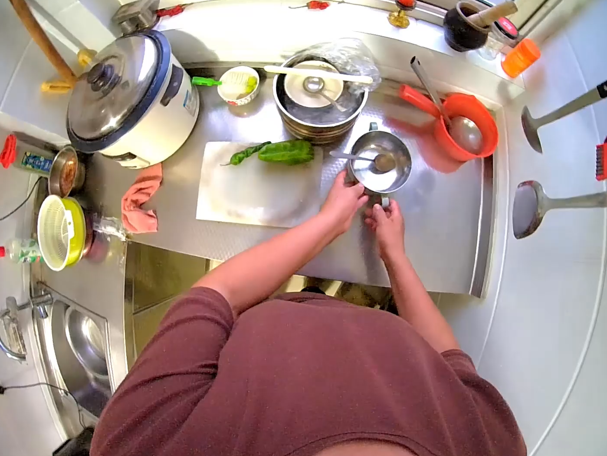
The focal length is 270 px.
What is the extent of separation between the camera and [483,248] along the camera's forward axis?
57.9cm

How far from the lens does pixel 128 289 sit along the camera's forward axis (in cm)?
66.7

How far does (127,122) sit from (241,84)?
30.8cm

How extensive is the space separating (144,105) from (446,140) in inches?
27.99

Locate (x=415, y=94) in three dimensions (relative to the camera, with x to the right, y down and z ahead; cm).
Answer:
(25.7, -30.3, 51.8)

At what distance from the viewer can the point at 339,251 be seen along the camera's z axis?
770 mm

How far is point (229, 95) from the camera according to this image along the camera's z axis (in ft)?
1.981

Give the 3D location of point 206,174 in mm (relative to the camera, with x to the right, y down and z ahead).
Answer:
(-237, -130, 615)

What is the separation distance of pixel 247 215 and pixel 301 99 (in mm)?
294

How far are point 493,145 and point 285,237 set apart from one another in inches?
21.69

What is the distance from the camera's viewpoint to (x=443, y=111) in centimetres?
52.3

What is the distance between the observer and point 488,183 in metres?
0.576

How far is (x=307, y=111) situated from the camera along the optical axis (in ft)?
1.782

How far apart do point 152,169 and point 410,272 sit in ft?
2.169

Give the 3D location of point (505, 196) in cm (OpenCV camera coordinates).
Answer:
(50.6, -7.4, 52.5)

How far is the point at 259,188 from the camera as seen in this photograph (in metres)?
0.602

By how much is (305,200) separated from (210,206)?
8.89 inches

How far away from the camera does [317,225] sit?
429 millimetres
